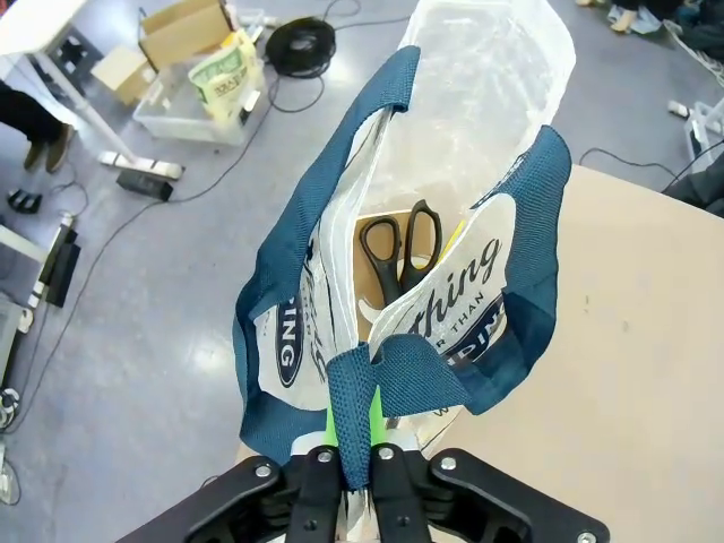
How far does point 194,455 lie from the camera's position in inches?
46.68

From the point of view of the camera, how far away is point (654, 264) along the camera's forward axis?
1.307ft

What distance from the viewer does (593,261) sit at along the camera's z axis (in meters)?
0.409

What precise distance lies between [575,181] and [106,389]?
61.96 inches

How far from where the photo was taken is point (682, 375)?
0.364 m

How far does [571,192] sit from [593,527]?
0.441 m

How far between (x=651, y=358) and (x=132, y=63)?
215.5 cm

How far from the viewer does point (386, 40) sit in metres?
1.549

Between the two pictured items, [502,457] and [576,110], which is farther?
[576,110]

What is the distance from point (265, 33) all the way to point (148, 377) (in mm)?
1627

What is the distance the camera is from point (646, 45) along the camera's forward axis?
4.982 feet

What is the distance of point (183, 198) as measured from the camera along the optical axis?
144.5cm

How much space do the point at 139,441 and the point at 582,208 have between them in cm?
146.1

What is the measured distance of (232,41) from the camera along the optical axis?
1.311 meters

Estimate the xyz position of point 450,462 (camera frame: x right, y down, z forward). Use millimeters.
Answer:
(20, 43, 97)

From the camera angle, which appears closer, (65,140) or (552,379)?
(552,379)

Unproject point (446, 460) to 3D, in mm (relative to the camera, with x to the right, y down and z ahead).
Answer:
(19, 43, 98)

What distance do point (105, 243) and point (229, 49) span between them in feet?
3.031

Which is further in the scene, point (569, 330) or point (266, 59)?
point (266, 59)

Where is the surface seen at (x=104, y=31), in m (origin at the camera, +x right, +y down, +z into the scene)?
(-1.770, -1.743, 1.901)

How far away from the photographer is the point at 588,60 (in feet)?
4.972
